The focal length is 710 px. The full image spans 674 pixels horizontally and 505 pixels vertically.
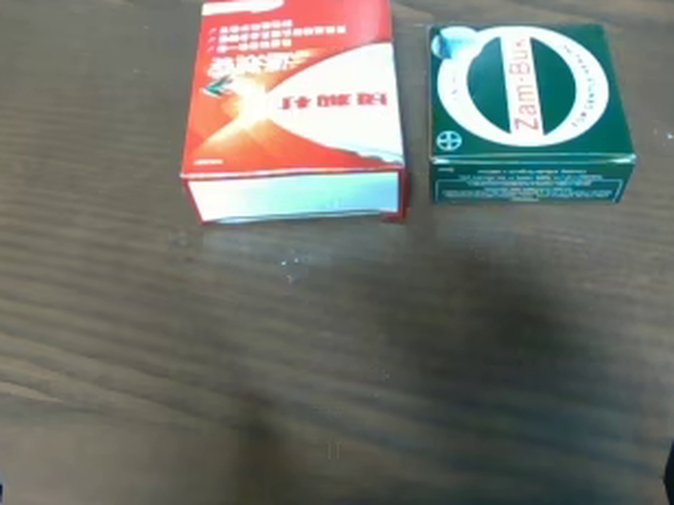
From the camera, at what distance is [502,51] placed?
24.4cm

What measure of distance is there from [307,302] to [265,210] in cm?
3.5

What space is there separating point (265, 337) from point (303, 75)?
89 millimetres

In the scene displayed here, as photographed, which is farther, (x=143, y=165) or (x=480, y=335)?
(x=143, y=165)

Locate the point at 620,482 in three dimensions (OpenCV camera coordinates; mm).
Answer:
(75, 61, 195)

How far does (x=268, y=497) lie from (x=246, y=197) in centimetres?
9.2

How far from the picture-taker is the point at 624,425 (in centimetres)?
20.2

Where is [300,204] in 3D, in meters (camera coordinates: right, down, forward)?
(-0.012, -0.016, 0.236)

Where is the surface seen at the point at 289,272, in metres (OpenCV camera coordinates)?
(-0.016, 0.006, 0.235)

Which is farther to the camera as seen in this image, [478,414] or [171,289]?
[171,289]

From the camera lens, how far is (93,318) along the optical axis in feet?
0.759

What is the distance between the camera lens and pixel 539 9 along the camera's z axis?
0.951 feet

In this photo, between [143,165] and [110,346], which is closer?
[110,346]

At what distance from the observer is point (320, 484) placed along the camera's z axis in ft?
0.656

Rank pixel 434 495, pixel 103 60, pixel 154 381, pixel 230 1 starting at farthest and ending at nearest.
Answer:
pixel 103 60, pixel 230 1, pixel 154 381, pixel 434 495

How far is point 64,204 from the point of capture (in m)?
0.256

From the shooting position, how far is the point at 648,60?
0.889 ft

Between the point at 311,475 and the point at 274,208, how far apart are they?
86 mm

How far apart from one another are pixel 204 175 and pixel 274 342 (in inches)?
2.23

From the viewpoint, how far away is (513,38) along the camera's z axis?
0.247 m

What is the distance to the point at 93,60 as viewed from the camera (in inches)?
11.62

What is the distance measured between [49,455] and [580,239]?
177 millimetres

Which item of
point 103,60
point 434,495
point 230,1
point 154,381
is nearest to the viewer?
point 434,495
